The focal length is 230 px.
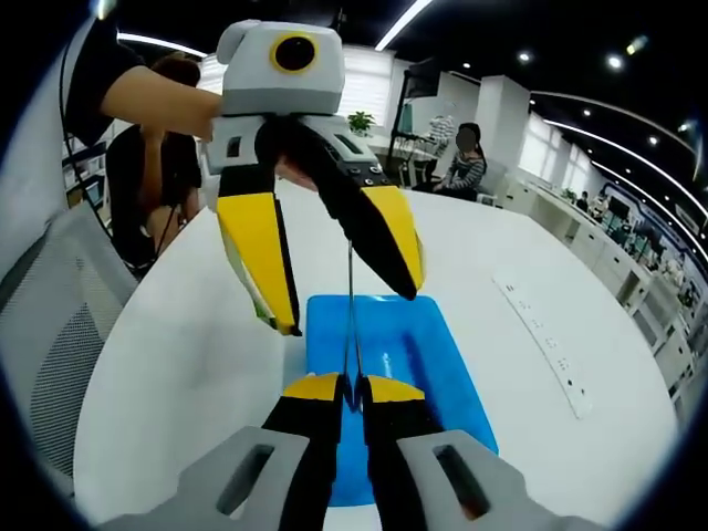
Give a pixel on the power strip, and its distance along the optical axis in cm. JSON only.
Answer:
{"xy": [541, 333], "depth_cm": 26.1}

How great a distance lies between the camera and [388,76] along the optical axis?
122.07 inches

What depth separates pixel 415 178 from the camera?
6.911 feet

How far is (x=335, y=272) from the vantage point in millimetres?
318

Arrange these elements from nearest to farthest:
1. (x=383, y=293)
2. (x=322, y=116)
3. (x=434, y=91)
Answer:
(x=322, y=116)
(x=383, y=293)
(x=434, y=91)

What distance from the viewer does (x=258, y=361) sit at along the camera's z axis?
0.193m

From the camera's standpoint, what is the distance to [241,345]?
0.664 ft

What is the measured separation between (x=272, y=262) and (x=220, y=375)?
0.167 meters

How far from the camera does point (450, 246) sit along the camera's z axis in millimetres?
435

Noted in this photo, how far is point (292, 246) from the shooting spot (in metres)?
0.357

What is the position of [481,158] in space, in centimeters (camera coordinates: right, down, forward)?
(112.8, -99.3, 169.1)

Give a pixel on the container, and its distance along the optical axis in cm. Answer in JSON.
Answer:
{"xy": [409, 366], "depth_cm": 20.9}

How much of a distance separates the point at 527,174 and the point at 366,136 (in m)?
3.629

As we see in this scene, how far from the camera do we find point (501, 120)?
8.790 ft

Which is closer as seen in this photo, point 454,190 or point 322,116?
point 322,116

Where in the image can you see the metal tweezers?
[351,266]

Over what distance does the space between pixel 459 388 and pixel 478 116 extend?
4.590 metres

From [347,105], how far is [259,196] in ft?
14.389

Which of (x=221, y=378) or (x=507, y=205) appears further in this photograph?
(x=507, y=205)

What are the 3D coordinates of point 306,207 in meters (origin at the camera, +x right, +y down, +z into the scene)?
(-0.105, -0.137, 0.490)
